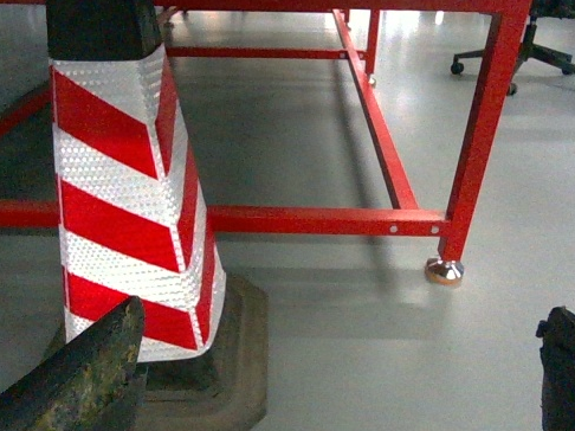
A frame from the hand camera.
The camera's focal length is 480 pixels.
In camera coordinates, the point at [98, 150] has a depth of 541 mm.
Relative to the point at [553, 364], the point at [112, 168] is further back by 456 mm.
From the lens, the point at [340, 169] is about 1369 mm away.
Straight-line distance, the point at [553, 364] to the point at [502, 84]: 748 mm.
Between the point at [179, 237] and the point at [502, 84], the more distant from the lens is the point at [502, 84].
